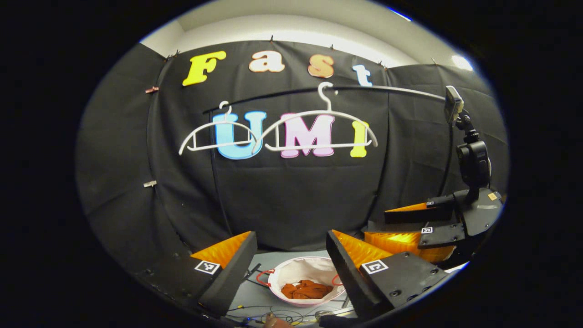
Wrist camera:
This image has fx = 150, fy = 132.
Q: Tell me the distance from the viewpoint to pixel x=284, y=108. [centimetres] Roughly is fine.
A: 83 cm
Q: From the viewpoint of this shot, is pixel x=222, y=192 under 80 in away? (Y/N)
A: Y
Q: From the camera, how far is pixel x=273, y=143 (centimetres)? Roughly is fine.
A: 86 cm
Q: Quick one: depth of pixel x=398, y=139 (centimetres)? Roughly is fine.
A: 87 cm
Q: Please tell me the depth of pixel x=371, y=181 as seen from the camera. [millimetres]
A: 1040 mm
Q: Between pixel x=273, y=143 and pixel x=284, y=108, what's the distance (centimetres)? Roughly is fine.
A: 26 cm
